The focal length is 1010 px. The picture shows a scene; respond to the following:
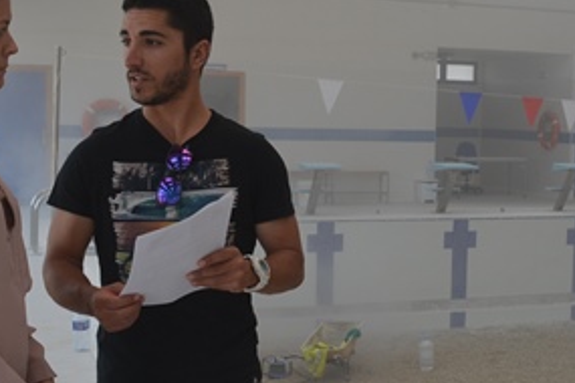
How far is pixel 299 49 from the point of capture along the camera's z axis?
1275 cm

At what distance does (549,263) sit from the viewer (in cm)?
834

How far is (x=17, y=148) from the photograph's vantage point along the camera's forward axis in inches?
432

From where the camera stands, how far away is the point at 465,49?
13.4 meters

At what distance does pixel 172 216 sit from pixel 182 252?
151 mm

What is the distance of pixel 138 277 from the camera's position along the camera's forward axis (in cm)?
168

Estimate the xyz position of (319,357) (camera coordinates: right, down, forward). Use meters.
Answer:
(0.21, 1.09, 6.60)

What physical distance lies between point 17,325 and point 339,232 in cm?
613

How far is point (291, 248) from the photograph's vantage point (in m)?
1.91

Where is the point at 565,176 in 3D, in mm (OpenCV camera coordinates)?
(2486, -140, 8863)

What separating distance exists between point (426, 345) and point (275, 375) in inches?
42.8

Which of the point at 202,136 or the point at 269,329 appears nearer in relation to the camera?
the point at 202,136

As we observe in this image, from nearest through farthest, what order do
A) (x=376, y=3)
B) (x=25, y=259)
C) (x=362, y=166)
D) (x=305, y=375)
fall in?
(x=25, y=259) → (x=305, y=375) → (x=362, y=166) → (x=376, y=3)

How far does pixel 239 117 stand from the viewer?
8575 millimetres

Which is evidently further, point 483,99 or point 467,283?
point 483,99

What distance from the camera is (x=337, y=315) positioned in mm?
7608

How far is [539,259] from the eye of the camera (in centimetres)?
832

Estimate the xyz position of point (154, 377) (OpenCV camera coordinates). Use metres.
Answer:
(-0.23, 0.33, 1.80)

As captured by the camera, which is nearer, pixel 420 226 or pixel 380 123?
pixel 420 226

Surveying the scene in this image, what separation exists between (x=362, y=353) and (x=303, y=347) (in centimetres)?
79

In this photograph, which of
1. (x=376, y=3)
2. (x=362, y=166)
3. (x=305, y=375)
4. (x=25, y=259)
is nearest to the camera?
(x=25, y=259)

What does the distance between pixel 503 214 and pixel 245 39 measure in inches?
203

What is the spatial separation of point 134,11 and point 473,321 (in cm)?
669
